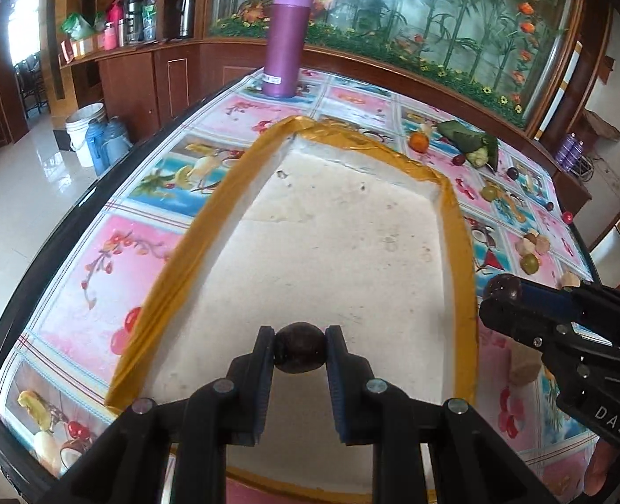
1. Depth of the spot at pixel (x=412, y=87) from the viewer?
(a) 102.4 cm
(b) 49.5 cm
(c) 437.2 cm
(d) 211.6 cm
a
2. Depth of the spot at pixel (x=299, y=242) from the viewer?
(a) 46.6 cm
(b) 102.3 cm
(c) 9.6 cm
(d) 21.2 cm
d
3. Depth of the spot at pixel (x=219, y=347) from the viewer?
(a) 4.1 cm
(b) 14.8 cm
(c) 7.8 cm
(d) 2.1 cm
b
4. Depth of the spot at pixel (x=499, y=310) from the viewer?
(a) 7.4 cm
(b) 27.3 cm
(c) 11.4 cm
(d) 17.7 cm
c
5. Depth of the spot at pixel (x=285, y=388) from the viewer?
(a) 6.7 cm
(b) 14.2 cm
b
